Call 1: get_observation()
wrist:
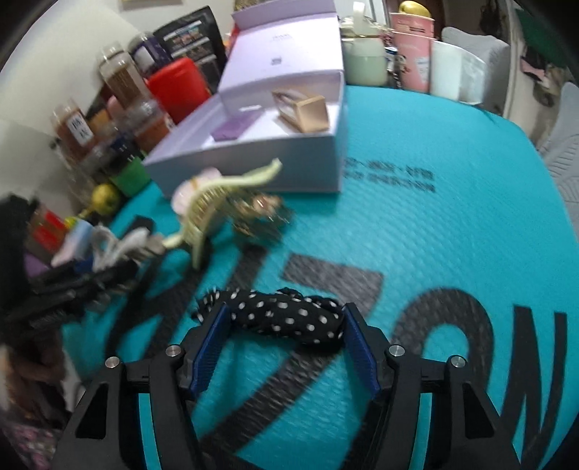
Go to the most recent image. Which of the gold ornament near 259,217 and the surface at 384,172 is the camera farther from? surface at 384,172
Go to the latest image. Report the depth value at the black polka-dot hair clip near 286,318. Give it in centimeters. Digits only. 11.4
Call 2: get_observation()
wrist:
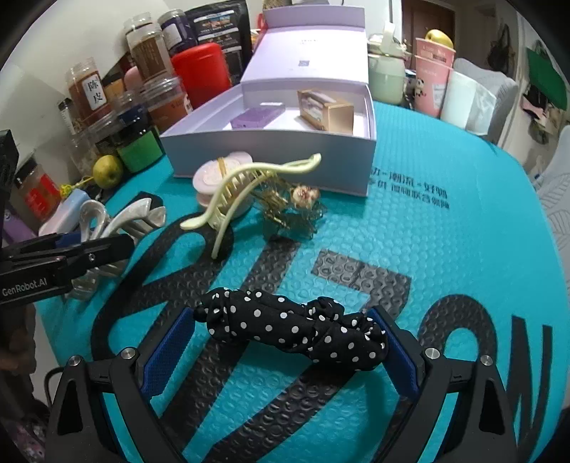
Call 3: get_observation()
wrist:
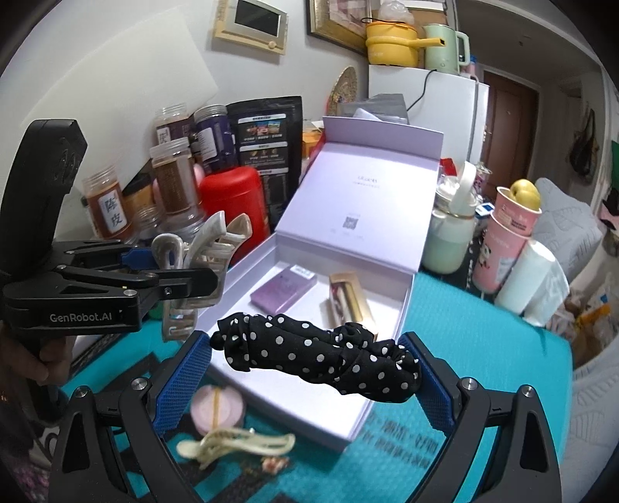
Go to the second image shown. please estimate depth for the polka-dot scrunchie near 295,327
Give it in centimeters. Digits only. 9.5
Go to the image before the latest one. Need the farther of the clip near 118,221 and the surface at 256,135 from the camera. surface at 256,135
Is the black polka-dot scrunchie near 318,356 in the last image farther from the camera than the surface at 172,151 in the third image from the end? no
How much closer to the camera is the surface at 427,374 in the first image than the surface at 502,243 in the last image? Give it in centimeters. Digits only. 21.5
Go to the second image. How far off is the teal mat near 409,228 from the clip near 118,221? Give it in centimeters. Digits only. 22.7
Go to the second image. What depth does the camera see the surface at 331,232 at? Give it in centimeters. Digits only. 16.6
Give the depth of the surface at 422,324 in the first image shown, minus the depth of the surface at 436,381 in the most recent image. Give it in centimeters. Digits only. 4.2
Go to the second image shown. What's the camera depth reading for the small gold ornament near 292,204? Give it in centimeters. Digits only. 15.9
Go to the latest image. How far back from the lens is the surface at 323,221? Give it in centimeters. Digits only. 35.4
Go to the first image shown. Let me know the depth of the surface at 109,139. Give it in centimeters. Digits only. 27.4
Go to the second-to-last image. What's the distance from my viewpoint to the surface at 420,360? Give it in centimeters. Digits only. 6.2
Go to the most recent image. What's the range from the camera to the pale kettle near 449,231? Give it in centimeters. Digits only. 32.0
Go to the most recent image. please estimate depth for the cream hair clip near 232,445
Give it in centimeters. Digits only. 14.1
